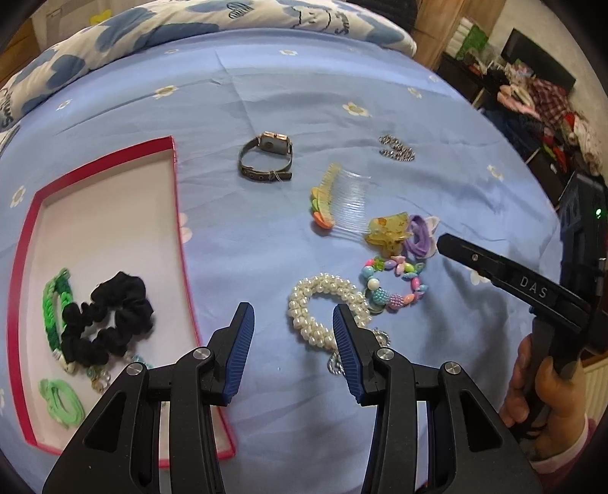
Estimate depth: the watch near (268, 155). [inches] Approx. 9.6 inches.
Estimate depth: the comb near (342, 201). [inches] Approx. 8.8 inches.
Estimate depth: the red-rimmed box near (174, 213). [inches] Approx. 7.5 inches.
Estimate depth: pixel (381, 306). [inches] Approx. 6.8 inches.
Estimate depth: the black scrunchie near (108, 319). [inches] Approx. 5.2 inches.
